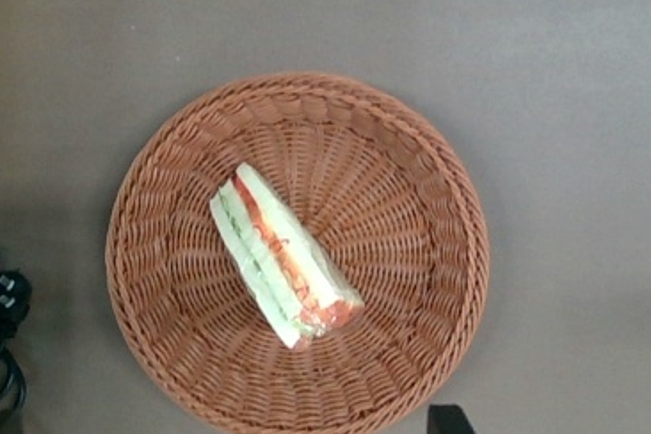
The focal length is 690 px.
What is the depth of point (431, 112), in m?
0.569
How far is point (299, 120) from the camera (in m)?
0.554
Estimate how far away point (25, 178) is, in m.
0.582
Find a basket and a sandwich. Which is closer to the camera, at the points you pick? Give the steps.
Basket: pixel (173, 335), depth ≈ 56.4 cm
Sandwich: pixel (285, 258), depth ≈ 48.0 cm
Comparison: 48.0 < 56.4
Closer to the camera: sandwich
